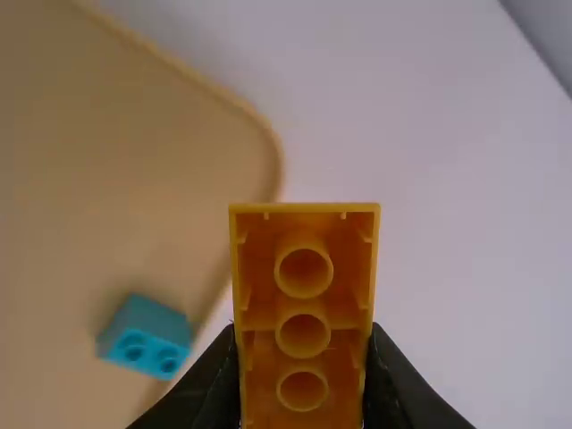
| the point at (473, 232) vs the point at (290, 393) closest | the point at (290, 393) |
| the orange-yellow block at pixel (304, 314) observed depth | 7.8 cm |
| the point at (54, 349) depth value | 16.6 cm |
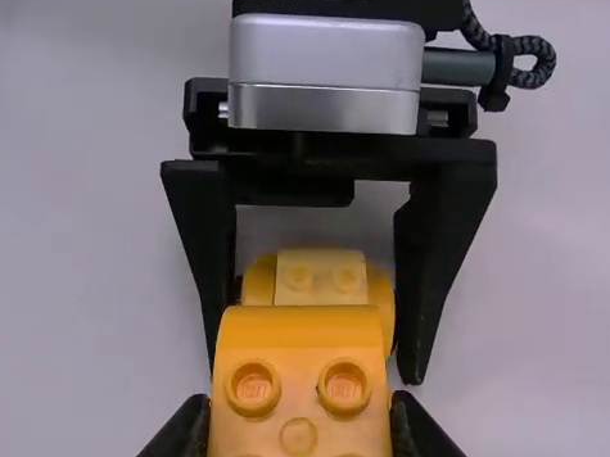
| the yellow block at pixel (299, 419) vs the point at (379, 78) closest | the yellow block at pixel (299, 419) |
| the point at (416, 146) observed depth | 16.4 cm |
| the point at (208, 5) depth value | 34.8 cm |
